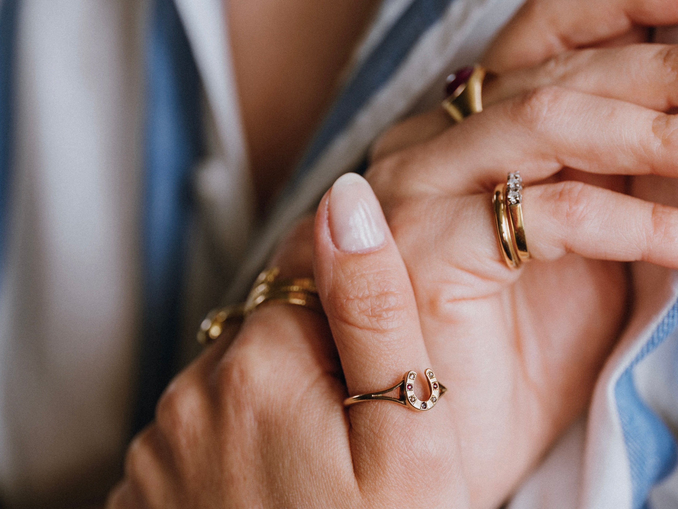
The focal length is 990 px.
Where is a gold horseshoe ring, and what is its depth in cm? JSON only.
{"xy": [405, 393], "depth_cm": 19.6}
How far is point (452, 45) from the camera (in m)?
0.241
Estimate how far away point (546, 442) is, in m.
0.239
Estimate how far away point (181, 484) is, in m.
0.229
